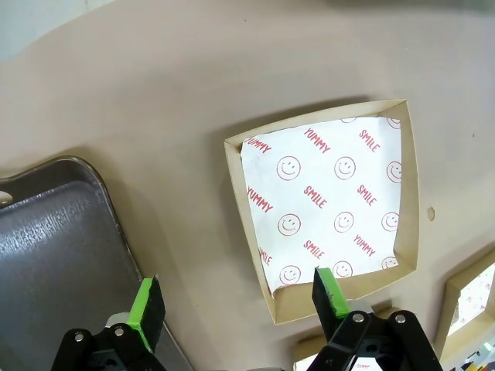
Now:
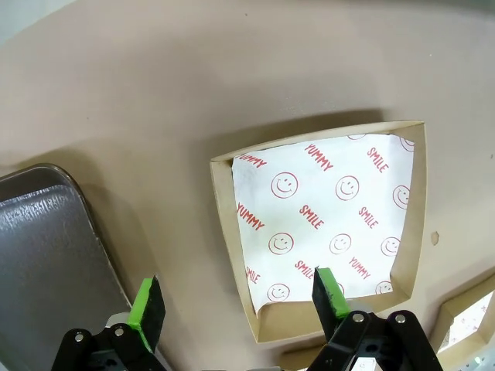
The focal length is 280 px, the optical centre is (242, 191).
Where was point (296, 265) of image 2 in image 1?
[305, 245]
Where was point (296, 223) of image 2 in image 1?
[302, 204]
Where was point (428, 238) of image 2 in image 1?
[425, 213]
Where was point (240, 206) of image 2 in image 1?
[250, 190]
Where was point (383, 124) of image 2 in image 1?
[370, 105]
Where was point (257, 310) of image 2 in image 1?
[272, 291]
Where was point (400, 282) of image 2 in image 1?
[404, 256]
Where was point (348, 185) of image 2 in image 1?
[345, 165]
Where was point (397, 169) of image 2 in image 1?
[387, 147]
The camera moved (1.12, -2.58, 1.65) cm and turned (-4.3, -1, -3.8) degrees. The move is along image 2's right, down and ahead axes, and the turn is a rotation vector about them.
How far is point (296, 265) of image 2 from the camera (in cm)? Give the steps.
In image 1: (305, 245)
Lens distortion: small
Without the rotation = (305, 245) rotated by (4.3, 1, 3.8) degrees = (306, 228)
Shift in y = 228 - 265 = -37 px
Pixels from centre = 228 - 191 = 37 px
Depth = (focal length * move down - pixels from centre * move ahead) / shift = (280 * (-2.58) - 37 * 1.65) / (-37) = (-722.4 - 61.05) / (-37) = -783.45 / (-37) = 21.2 cm
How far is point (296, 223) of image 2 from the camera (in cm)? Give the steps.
In image 1: (302, 204)
Lens distortion: small
Without the rotation = (302, 204) rotated by (4.3, 1, 3.8) degrees = (307, 187)
Shift in y = 187 - 223 = -36 px
Pixels from centre = 187 - 191 = -4 px
Depth = (focal length * move down - pixels from centre * move ahead) / shift = (280 * (-2.58) - (-4) * 1.65) / (-36) = (-722.4 - (-6.6)) / (-36) = -715.8 / (-36) = 19.9 cm
